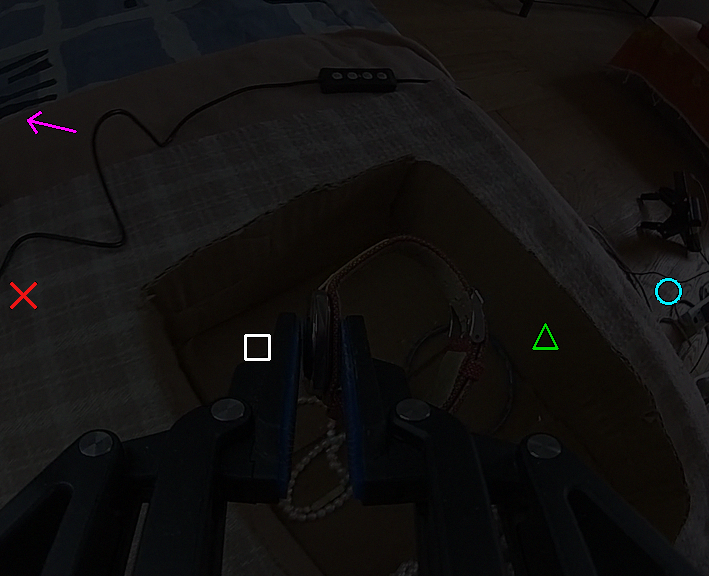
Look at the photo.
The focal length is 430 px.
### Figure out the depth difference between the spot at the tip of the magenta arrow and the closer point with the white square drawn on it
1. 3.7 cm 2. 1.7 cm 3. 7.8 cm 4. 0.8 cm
1

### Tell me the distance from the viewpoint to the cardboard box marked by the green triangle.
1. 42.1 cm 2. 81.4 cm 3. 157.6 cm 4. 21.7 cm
4

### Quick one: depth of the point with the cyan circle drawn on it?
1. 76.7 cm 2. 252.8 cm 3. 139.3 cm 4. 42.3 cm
1

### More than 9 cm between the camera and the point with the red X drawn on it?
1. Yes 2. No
1

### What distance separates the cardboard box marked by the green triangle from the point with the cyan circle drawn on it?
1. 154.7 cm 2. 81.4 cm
2

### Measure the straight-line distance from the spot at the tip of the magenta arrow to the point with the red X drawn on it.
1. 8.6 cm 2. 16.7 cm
2

